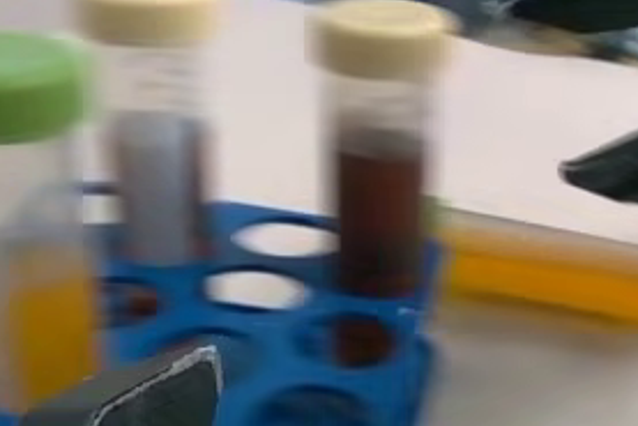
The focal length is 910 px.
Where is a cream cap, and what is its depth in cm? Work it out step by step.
Position in the image: (120, 8)
Endpoints: (74, 8), (217, 8)
Size in pixels = 217 − 74 = 143 px
Physical size ≈ 3.4 cm
Distance from the camera = focal length × physical size / size in pixels = 910 × 3.4 / 143 = 21.6 cm
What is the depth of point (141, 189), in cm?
24.1
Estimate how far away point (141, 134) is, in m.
0.23
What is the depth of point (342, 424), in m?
0.21
